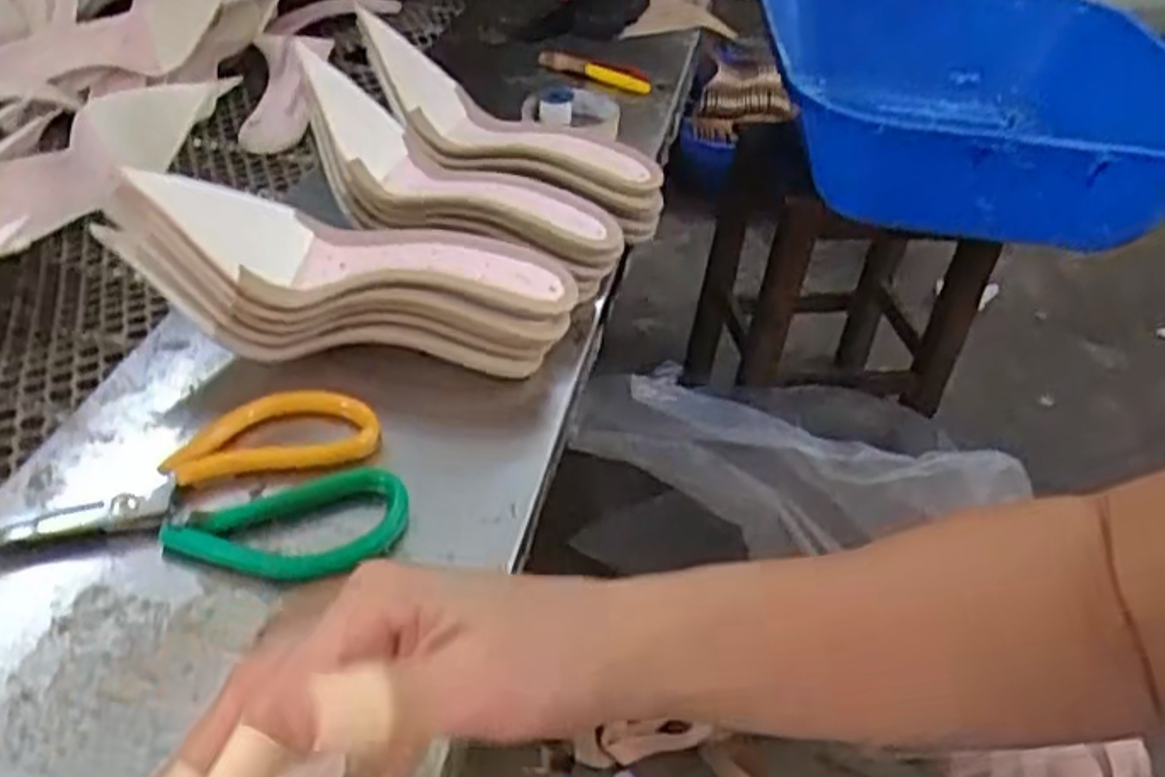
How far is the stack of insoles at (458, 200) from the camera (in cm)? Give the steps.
Edge pixels: (301, 78), (622, 252)
Physical span ~ 21.7 cm
Span in the image = sqrt((622 - 301)**2 + (252 - 78)**2) = 365 px
Focal length ~ 990 px
Depth = focal length * physical span / span in the image = 990 * 21.7 / 365 = 58.9 cm
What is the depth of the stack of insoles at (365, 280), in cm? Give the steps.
Edge pixels: (92, 231), (570, 326)
Physical span ~ 25.4 cm
Span in the image = sqrt((570 - 92)**2 + (326 - 231)**2) = 487 px
Depth = focal length * physical span / span in the image = 990 * 25.4 / 487 = 51.6 cm
